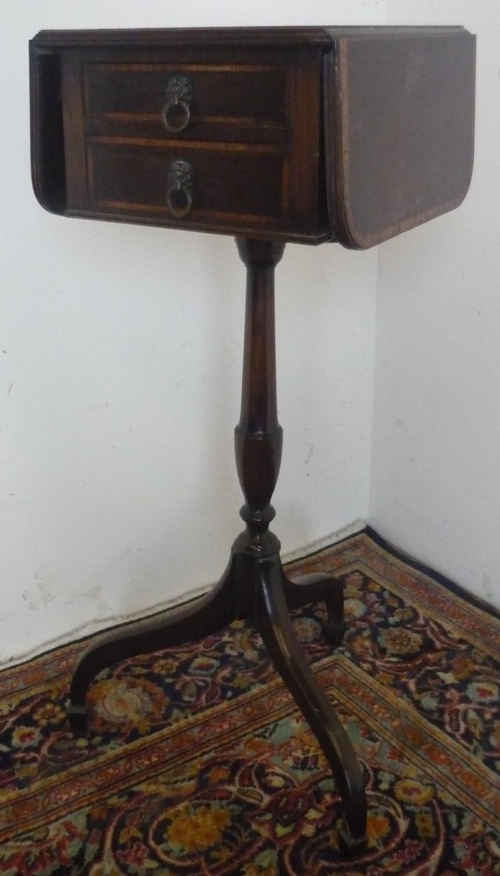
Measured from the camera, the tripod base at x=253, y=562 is 1.3 meters away.
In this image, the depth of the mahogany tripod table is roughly 1.1 meters.
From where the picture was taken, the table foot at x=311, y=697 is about 1.3 meters away.
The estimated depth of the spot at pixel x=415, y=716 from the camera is 1.4 meters.
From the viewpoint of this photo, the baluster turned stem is 1.3 meters away.
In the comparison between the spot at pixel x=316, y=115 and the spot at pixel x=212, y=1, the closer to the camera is the spot at pixel x=316, y=115.
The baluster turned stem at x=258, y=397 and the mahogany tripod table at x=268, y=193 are 0.3 meters apart.
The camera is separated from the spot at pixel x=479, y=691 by 1.4 meters.
